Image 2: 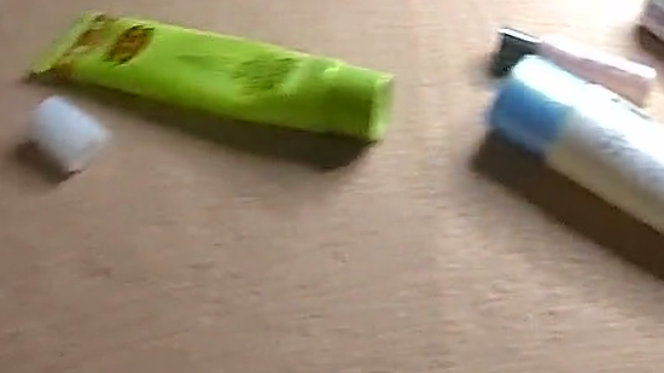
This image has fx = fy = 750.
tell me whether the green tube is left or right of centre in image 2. left
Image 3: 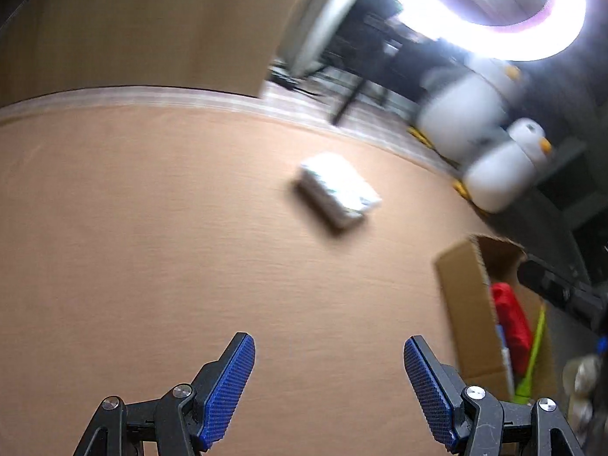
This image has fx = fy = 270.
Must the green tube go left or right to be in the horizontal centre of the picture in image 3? left
